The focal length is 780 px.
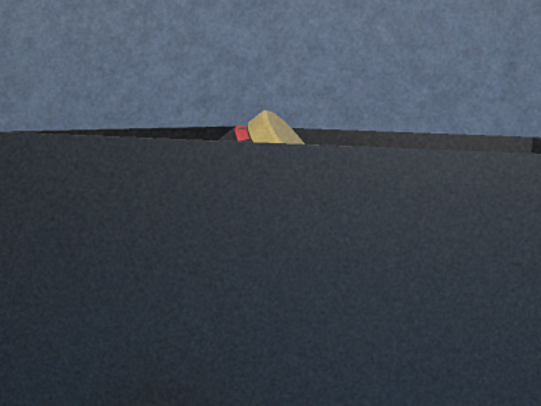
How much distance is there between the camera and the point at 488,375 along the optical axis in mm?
361

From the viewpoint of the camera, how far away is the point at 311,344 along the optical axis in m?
0.384

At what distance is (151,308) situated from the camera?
40.5 cm

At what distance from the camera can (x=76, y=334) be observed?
41.8 cm

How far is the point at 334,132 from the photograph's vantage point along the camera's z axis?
0.768 metres

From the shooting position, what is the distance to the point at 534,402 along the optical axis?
356 millimetres

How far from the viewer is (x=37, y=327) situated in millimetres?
424

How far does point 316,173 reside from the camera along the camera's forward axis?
0.374 m
